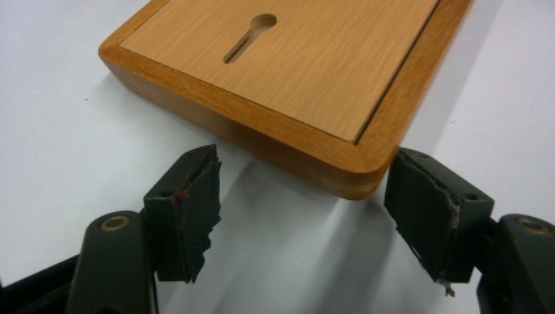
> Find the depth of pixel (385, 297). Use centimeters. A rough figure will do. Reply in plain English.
The camera sees pixel (385, 297) at a depth of 9 cm.
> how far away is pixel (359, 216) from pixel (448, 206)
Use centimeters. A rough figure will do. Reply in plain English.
From pixel (448, 206) to pixel (359, 216) it is 4 cm.
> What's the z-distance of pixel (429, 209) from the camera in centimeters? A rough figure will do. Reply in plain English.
The distance from the camera to pixel (429, 209) comes out to 7 cm.
